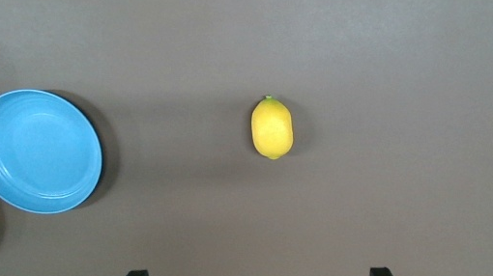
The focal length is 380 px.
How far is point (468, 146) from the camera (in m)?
0.580
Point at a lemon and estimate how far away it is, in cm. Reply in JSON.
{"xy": [271, 117], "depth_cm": 51.9}
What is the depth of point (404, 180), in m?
0.595
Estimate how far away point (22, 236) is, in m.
0.628
